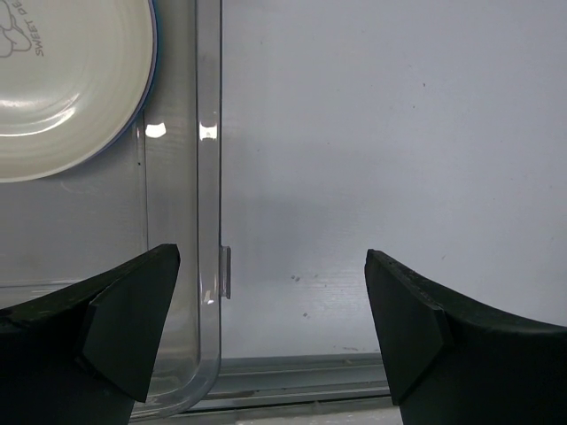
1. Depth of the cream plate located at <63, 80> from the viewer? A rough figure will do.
Roughly 10 inches
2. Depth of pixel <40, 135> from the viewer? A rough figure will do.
Roughly 10 inches
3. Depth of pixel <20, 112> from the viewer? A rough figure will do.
Roughly 10 inches
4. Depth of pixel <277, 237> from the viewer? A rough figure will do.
Roughly 13 inches
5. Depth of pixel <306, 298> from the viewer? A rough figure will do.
Roughly 14 inches
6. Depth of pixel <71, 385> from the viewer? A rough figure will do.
Roughly 3 inches
